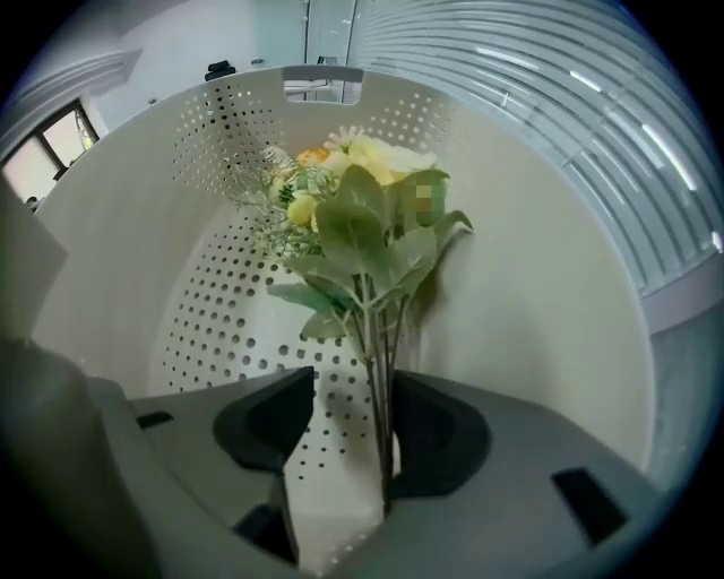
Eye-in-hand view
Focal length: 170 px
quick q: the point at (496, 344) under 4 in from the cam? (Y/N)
Y

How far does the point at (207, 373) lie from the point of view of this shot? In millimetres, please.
about 114 mm

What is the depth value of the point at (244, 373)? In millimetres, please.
about 119 mm

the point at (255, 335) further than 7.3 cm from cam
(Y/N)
Y

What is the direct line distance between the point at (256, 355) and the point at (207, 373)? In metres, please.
about 0.056 m

